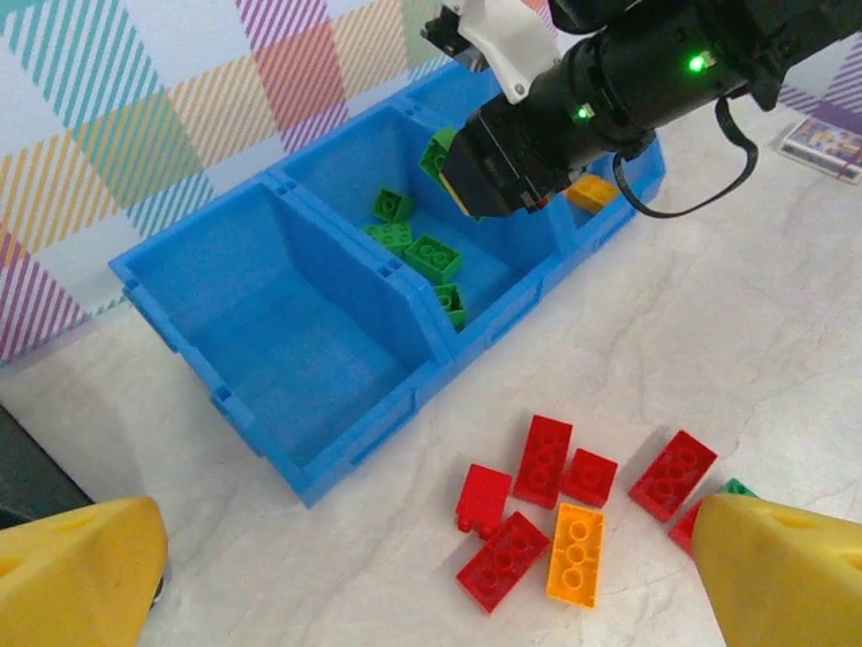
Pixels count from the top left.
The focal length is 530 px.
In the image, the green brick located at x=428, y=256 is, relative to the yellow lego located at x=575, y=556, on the left.
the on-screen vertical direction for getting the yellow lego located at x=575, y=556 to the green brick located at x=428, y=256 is up
